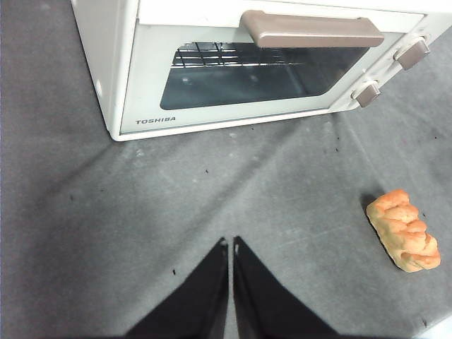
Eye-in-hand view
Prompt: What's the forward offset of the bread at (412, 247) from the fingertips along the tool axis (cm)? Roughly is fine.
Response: 21cm

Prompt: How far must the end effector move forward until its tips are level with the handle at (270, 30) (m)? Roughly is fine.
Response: 0.13m

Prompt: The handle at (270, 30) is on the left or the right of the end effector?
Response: Right

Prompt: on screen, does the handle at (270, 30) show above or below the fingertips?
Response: Above

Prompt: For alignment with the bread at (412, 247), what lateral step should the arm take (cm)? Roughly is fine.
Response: 22cm right

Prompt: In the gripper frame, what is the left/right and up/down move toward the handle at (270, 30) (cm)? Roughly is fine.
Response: 3cm right; 8cm up

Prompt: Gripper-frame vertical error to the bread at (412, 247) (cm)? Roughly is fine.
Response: 15cm down

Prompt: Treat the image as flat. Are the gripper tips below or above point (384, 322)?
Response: Above

